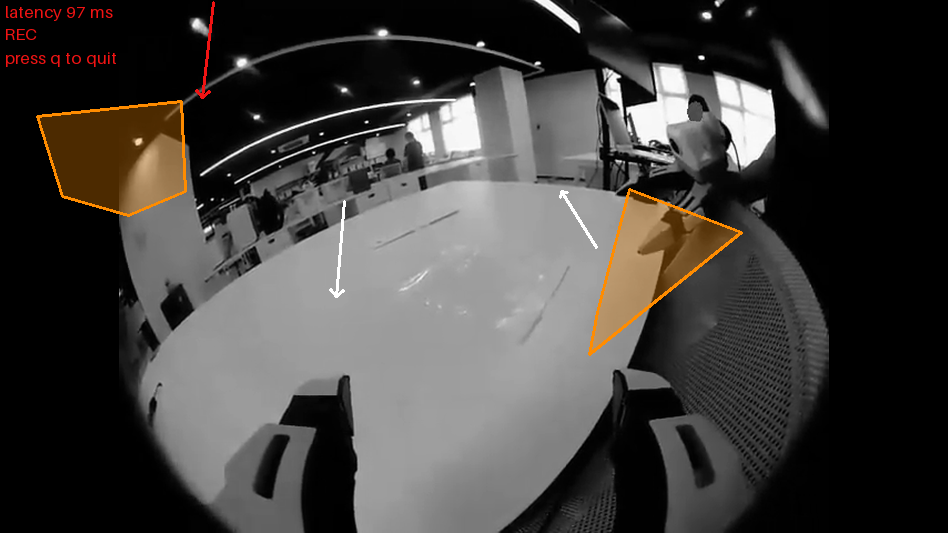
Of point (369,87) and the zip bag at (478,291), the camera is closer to the zip bag at (478,291).
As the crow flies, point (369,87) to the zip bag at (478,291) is 5.024m.
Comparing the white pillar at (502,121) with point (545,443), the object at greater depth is the white pillar at (502,121).
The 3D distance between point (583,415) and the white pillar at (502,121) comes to 4.499m.
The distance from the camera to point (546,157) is 4.532m.
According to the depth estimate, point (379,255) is 0.524m from the camera.
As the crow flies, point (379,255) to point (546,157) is 4.920m.
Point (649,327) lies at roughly 0.235m from the camera.
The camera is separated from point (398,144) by 5.169m.
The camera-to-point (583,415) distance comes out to 0.155m.
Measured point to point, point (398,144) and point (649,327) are 6.337m apart.
